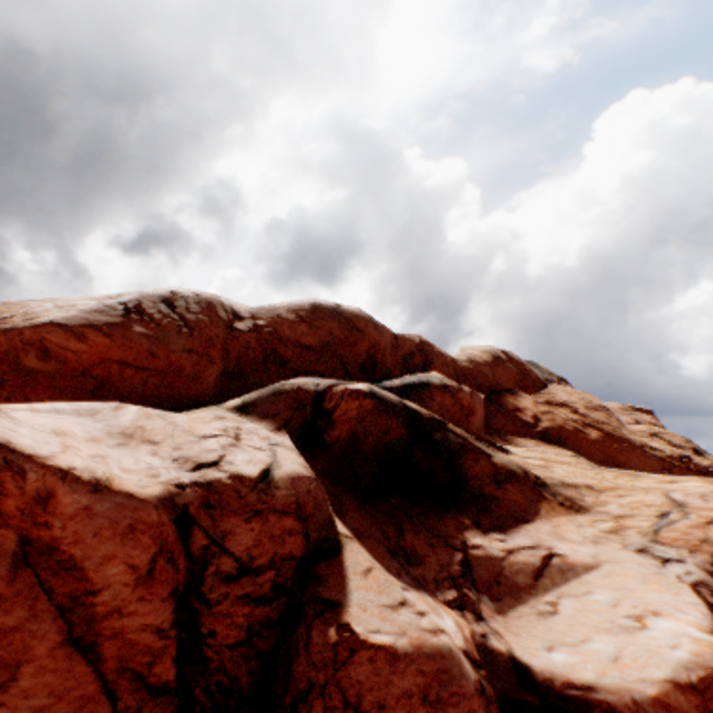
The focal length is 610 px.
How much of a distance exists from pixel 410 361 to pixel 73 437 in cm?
1797

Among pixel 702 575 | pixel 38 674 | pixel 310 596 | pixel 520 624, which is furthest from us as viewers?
pixel 702 575

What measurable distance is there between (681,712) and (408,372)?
61.5 ft

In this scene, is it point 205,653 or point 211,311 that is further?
point 211,311

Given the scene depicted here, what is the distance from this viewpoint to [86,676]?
39.6 feet

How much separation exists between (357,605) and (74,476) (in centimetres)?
735

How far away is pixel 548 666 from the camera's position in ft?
46.7

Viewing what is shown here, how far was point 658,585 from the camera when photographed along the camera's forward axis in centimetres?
1681

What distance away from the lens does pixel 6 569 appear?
11922 mm

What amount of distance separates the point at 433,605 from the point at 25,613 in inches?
382

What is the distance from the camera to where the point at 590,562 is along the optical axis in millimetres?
18141

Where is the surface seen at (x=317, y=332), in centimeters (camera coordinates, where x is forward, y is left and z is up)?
(2701, 182, 90)

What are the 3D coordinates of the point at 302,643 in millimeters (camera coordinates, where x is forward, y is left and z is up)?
(13547, 1277, -6852)

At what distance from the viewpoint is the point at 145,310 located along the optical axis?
80.8 ft

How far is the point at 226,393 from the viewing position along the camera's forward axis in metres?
25.2

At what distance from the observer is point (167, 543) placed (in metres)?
13.7

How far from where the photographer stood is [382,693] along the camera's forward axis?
485 inches

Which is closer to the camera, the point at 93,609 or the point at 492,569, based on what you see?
the point at 93,609

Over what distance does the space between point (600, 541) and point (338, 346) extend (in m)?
13.0

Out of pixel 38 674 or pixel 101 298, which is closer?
pixel 38 674

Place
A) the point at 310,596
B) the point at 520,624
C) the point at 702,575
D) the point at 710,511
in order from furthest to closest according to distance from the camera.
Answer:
the point at 710,511 → the point at 702,575 → the point at 520,624 → the point at 310,596

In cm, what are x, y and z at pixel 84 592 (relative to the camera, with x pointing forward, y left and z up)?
(1225, 608, -524)

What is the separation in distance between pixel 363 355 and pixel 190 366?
772cm
